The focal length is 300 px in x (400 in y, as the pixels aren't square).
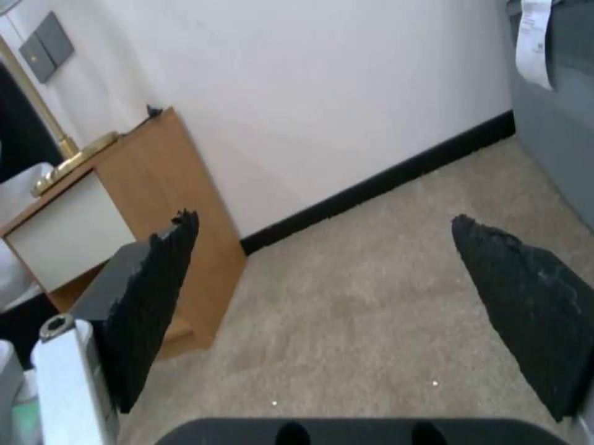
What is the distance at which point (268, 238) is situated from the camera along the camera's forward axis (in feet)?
3.34

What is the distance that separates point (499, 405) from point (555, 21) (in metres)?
0.35

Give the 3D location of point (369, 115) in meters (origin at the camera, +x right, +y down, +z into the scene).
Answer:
(0.192, -0.217, 0.804)

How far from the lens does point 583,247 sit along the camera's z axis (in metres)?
0.46

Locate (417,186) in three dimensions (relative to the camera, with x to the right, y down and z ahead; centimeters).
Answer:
(32.4, -7.3, 80.5)

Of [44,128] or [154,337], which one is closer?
[154,337]

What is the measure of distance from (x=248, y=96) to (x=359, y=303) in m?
0.52

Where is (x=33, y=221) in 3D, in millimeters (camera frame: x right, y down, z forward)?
(-633, -3, 717)

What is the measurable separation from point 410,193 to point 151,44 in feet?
2.56

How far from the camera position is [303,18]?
2.417 ft

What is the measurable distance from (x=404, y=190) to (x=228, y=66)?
548mm

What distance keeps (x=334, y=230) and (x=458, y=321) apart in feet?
1.43

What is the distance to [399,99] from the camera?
77.2 centimetres

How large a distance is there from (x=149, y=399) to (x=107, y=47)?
29.59 inches

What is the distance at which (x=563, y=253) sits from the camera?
47.1 cm

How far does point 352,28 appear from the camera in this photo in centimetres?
72.5

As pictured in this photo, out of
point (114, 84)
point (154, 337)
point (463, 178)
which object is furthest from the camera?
point (114, 84)

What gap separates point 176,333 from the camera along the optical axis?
0.80 meters

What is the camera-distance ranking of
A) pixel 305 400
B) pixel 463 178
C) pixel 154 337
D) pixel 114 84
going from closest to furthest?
pixel 154 337
pixel 305 400
pixel 463 178
pixel 114 84

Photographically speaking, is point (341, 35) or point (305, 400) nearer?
point (305, 400)

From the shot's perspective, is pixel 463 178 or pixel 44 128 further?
pixel 44 128

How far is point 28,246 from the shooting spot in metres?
0.76

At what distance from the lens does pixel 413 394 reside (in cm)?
44.2
